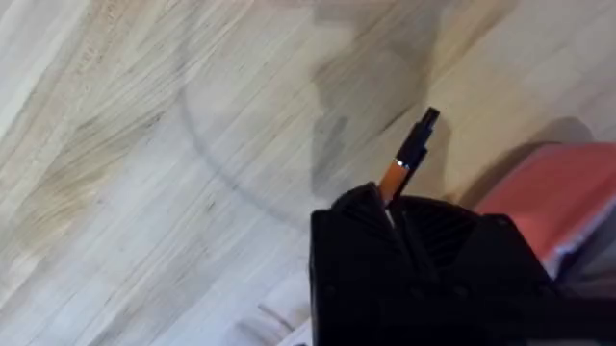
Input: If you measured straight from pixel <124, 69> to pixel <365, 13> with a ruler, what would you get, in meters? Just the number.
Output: 0.193
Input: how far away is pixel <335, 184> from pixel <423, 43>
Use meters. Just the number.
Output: 0.128
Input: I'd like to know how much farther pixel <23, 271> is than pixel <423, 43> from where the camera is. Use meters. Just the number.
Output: 0.095
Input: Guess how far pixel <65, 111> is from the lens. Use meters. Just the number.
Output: 0.296
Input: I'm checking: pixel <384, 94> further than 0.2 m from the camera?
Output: yes
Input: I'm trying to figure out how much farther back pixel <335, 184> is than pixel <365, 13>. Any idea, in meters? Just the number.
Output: 0.046
